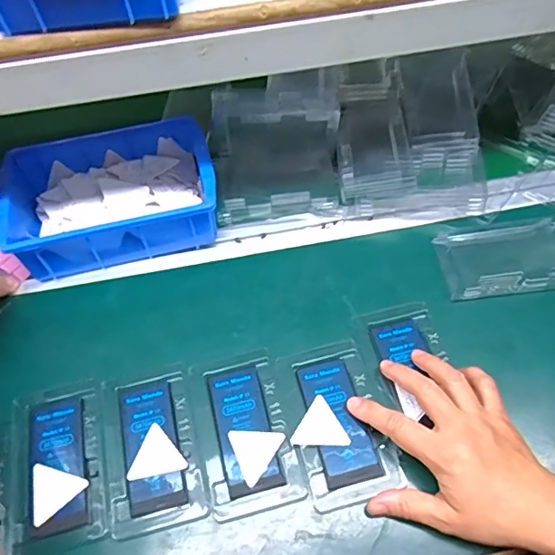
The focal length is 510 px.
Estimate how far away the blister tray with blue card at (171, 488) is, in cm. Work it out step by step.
Endpoints: (133, 379), (162, 530)
Physical span ≈ 12.5 cm
Span in the image = √((162 − 133)² + (530 − 379)²) = 154 px
Depth = focal length × physical span ÷ span in the image = 510 × 12.5 ÷ 154 = 41.4 cm
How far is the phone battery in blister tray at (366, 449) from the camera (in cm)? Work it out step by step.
Endpoints: (317, 347), (364, 503)
Physical span ≈ 13.3 cm
Span in the image = √((364 − 317)² + (503 − 347)²) = 163 px
Depth = focal length × physical span ÷ span in the image = 510 × 13.3 ÷ 163 = 41.6 cm
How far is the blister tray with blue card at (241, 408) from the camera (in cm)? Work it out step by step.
Endpoints: (224, 358), (258, 513)
Physical span ≈ 13.0 cm
Span in the image = √((258 − 224)² + (513 − 358)²) = 159 px
Depth = focal length × physical span ÷ span in the image = 510 × 13.0 ÷ 159 = 41.7 cm
